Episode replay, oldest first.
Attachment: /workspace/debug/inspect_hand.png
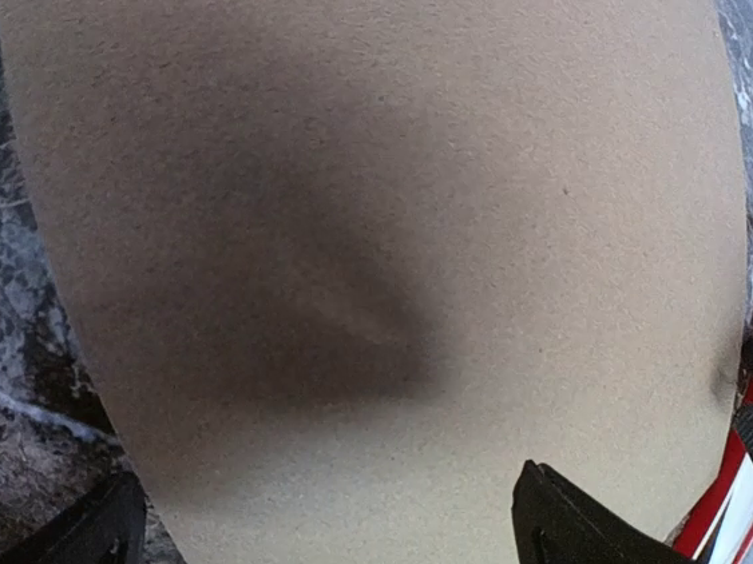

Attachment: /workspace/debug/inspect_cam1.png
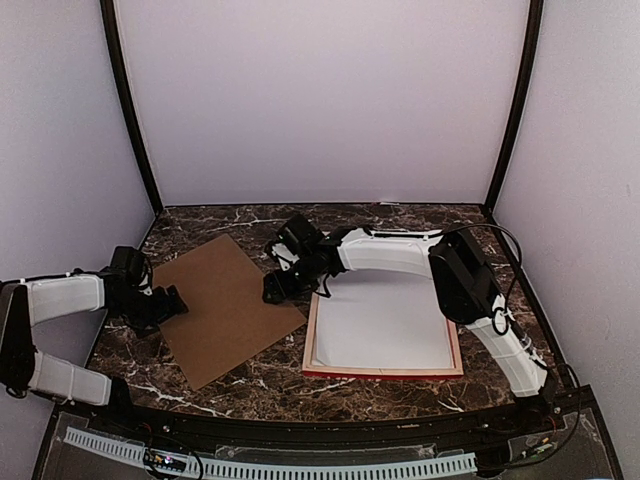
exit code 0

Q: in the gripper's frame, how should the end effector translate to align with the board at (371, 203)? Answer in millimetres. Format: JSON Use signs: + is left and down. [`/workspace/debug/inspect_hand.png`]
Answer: {"left_mm": -10, "down_mm": -55}
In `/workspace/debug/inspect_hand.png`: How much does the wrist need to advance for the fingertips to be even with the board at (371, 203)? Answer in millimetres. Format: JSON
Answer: {"result_mm": 40}
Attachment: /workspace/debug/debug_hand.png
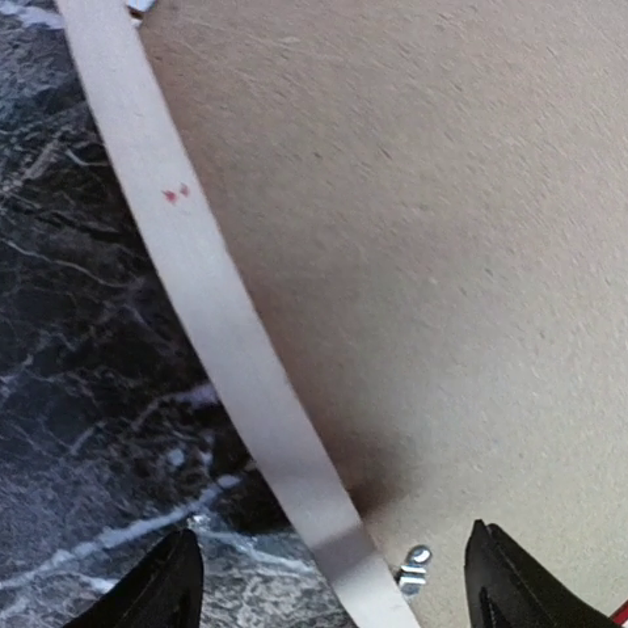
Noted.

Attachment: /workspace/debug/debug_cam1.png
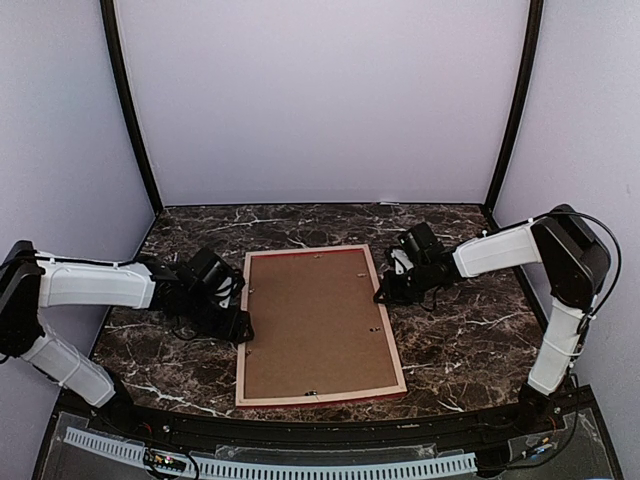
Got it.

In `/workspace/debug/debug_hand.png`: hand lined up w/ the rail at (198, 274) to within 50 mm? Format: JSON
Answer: {"result": false}
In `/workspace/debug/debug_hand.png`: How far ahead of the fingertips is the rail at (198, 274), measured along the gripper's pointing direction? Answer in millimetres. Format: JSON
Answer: {"result_mm": 22}
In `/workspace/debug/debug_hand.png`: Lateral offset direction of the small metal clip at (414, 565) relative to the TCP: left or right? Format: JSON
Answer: {"result": "right"}
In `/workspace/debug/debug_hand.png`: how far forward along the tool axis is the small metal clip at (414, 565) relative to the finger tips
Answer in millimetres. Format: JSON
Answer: {"result_mm": 16}
